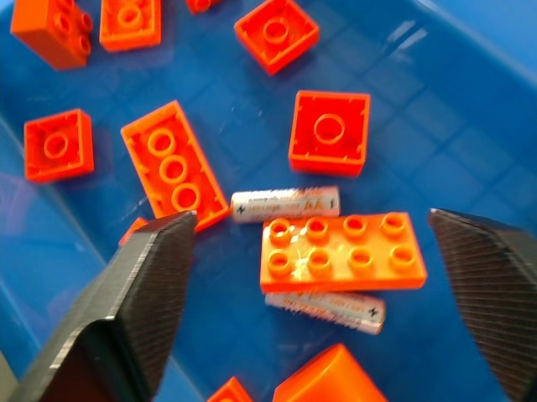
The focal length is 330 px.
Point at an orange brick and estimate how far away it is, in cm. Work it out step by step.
Pixel: (343, 252)
Endpoints: (261, 257), (419, 249)
Apparent size = √((419 - 261)² + (257 - 249)²) = 158 px
Physical size ≈ 5.8 cm
Distance = focal length · physical size / apparent size = 330 · 5.8 / 158 = 12.1 cm
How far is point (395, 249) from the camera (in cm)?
12.0
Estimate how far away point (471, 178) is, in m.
0.144
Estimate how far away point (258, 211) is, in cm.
13.9
